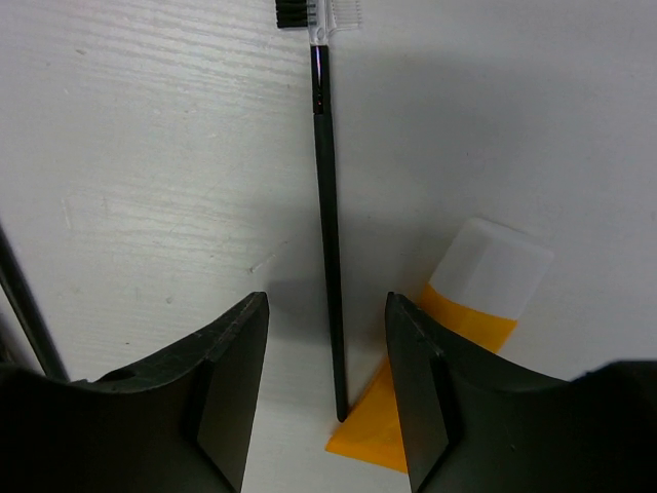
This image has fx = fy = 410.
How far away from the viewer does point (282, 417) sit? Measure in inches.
6.9 inches, roughly.

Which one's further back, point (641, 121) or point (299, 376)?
Point (299, 376).

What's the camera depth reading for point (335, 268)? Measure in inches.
The depth is 5.8 inches.

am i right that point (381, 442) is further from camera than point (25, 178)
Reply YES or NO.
YES

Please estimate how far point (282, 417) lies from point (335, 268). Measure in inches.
Somewhere around 2.9 inches.

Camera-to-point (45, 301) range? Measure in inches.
6.2 inches or so.

